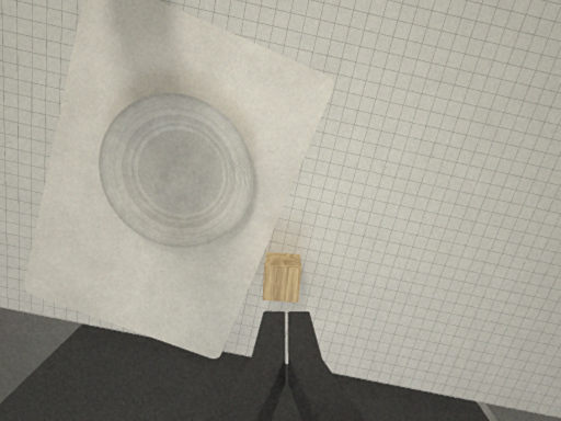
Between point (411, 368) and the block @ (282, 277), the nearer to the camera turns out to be the block @ (282, 277).
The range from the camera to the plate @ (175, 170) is 0.406 metres.
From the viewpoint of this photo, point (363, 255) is 0.437 metres away.
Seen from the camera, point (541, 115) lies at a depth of 0.383 metres.
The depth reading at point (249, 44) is 0.369 metres.
